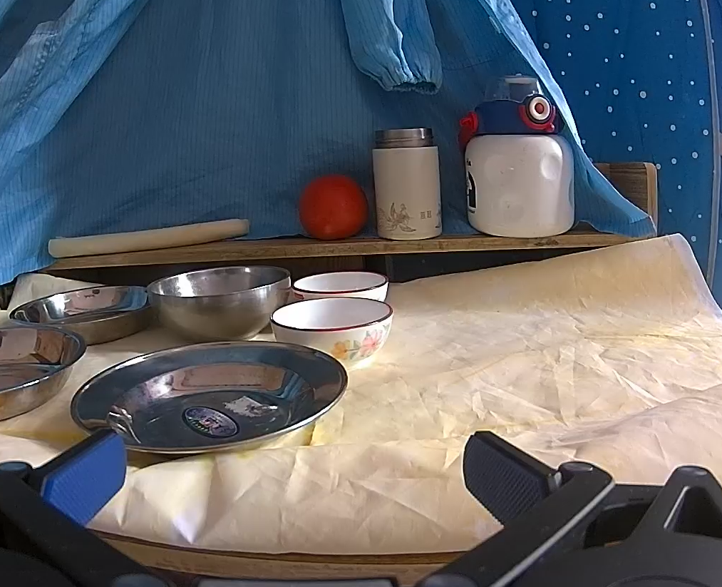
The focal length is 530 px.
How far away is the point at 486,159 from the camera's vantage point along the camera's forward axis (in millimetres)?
496

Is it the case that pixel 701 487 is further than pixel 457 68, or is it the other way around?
pixel 457 68

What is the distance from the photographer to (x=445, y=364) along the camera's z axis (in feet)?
1.210

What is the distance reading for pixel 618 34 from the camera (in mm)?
538

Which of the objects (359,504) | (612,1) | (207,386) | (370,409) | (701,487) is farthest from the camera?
(612,1)

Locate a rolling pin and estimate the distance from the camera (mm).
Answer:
[150,238], 553 mm

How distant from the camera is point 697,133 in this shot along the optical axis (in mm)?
537

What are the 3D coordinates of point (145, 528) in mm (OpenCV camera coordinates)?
(-82, 92, 181)

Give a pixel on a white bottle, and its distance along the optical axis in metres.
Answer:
(518, 172), 0.480 metres

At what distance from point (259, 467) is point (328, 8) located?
1.549 feet

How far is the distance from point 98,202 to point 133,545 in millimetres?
499

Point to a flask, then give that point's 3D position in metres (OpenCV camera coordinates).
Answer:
[406,183], at (0.045, -0.107, 0.510)

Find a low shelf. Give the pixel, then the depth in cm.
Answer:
(316, 249), 53.2 cm

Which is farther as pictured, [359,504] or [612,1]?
[612,1]

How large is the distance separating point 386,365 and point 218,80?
0.397 metres

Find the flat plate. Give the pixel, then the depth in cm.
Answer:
(210, 394), 33.3 cm

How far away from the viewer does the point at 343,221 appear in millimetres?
533

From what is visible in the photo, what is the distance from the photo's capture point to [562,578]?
0.056 meters

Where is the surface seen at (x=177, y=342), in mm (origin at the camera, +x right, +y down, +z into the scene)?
(-158, 43, 439)

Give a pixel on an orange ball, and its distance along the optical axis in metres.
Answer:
(333,206), 0.531 metres

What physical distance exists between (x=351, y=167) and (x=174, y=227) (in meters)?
0.206

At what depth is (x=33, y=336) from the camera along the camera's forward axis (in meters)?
0.368

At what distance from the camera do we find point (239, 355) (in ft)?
1.142
